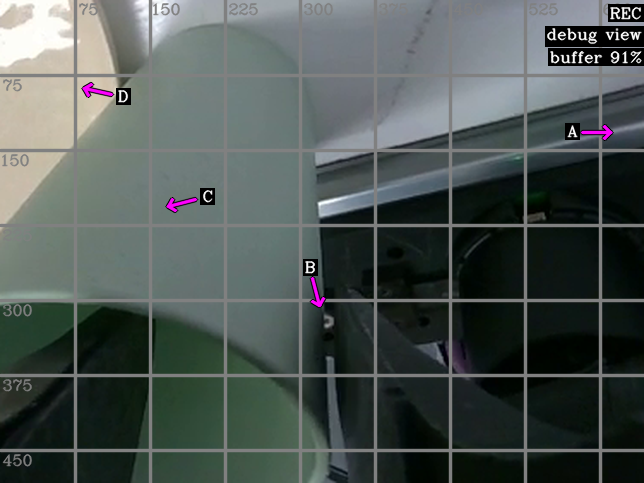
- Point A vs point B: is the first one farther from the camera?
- yes
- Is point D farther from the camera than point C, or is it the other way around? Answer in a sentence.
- It would be point D.
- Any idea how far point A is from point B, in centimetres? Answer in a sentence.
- It's about 13.2 centimeters.
